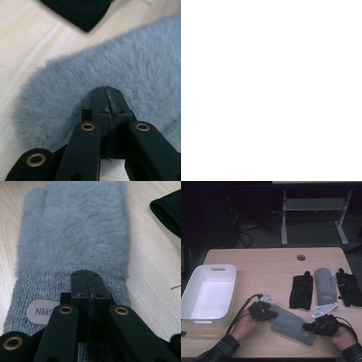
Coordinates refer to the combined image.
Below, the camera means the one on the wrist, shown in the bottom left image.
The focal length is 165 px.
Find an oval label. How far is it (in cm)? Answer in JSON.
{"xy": [40, 311], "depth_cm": 9.1}
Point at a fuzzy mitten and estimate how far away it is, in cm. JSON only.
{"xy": [74, 230], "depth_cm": 13.3}
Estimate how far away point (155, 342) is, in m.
0.05
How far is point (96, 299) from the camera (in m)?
0.07
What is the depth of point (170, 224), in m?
0.14
